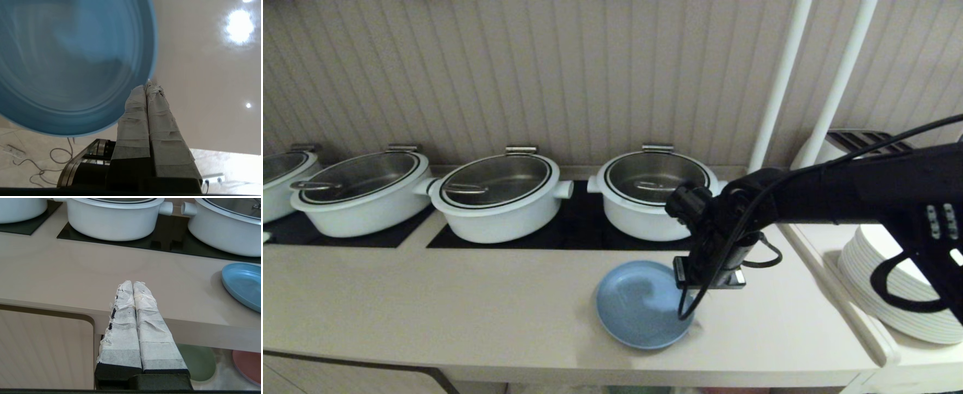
How far does the camera sit from point <200, 351>, in cm? -> ~75.9 cm
Compute the depth of point <64, 319> in camera coordinates. I need it in cm. -> ~33.5 cm
Please report the distance between the lens and the pink plate at <258, 368>. I need it in cm. -> ~73.4 cm
Measured from the camera, is the green plate at <197, 361> farther than point <213, 319>? -> Yes
Find the distance between the green plate at <197, 361> and the pink plate at <258, 368>. I need it in cm. -> ~24.6 cm
How much distance separates the camera from point <247, 338>, in cm? -> ~37.2 cm
Distance from camera to point <197, 354>: does it exceed 30 cm? -> Yes
